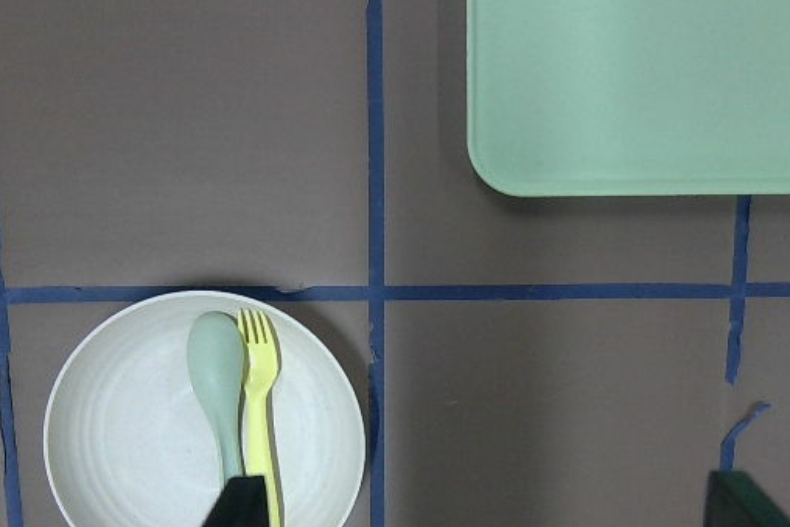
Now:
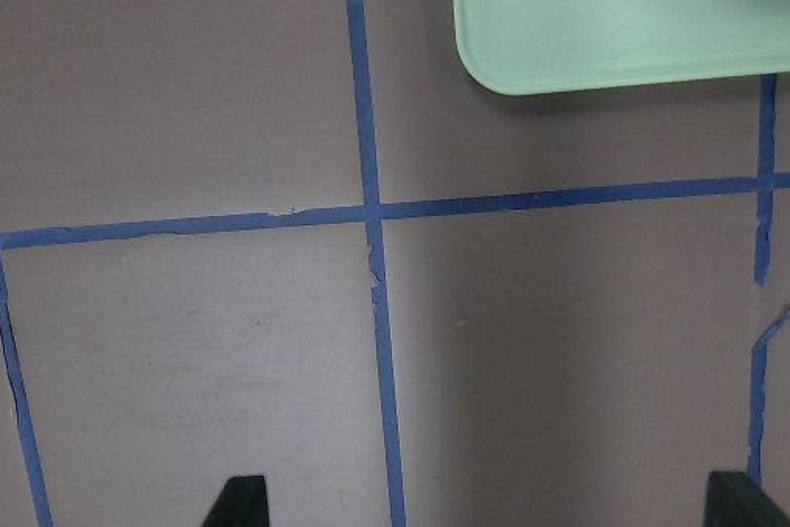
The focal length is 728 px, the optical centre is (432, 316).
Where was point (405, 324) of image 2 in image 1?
[398, 400]
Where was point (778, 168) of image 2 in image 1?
[750, 279]
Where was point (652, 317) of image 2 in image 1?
[631, 408]
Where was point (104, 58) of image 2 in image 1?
[134, 131]
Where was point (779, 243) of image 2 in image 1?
[749, 346]
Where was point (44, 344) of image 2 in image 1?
[41, 399]
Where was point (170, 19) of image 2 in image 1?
[200, 101]
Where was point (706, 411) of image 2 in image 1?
[677, 499]
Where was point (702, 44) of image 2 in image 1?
[687, 163]
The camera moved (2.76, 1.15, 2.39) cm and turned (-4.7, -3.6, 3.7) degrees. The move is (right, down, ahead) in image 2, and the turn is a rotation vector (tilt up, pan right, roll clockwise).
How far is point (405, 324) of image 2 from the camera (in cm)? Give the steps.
Match in image 1: (398, 400)
Lens distortion: small
Corrected for the turn = (398, 400) rotated by (4.7, 3.6, -3.7) degrees = (447, 340)
Disparity in x = 447 - 405 = 42 px
Pixels from centre = 447 - 432 = 15 px
Depth = (focal length * move right - pixels from centre * move ahead) / disparity = (728 * 2.76 - 15 * 2.39) / 42 = (2009.28 - 35.85) / 42 = 1973.43 / 42 = 47.0 cm
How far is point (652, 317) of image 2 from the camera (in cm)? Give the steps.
Match in image 1: (631, 408)
Lens distortion: small
Corrected for the turn = (631, 408) rotated by (4.7, 3.6, -3.7) degrees = (683, 334)
Disparity in x = 683 - 652 = 31 px
Pixels from centre = 683 - 432 = 251 px
Depth = (focal length * move right - pixels from centre * move ahead) / disparity = (728 * 2.76 - 251 * 2.39) / 31 = (2009.28 - 599.89) / 31 = 1409.39 / 31 = 45.5 cm
